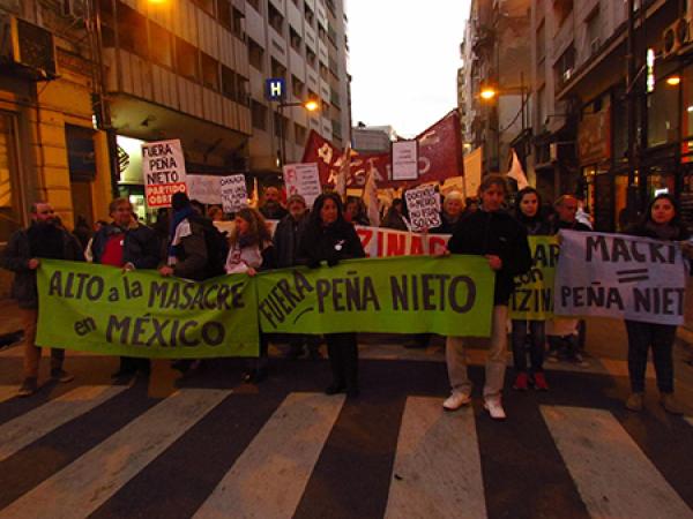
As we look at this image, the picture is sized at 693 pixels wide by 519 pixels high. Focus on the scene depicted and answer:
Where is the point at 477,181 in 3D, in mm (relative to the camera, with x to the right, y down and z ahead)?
(3162, -1881, 12781)

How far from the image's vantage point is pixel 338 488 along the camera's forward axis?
10.9 feet

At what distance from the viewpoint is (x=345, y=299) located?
510cm

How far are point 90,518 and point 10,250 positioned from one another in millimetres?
3431

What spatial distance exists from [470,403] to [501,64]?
4423 cm

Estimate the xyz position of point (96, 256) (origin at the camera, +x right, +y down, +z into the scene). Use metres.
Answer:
(-2.82, -0.03, 5.98)

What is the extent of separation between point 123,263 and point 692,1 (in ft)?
37.4

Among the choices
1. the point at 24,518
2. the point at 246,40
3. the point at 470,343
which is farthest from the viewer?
the point at 246,40

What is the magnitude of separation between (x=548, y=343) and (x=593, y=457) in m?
2.94

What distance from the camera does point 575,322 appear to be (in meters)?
5.73

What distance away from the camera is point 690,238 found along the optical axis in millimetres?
4719

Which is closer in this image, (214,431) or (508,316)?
(214,431)

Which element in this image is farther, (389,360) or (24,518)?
(389,360)

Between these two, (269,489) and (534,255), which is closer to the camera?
(269,489)

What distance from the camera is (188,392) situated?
522 cm

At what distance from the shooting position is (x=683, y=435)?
3.99 metres

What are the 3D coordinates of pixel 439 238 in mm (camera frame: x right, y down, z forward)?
(1305, -300, 7434)

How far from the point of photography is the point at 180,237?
222 inches

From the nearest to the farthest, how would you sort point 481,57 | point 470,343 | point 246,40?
point 470,343, point 246,40, point 481,57

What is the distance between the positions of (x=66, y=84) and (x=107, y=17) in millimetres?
4058

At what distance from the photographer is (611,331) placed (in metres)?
7.28

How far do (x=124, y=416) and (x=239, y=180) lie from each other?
7.20 meters

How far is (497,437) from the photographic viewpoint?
3.99 metres
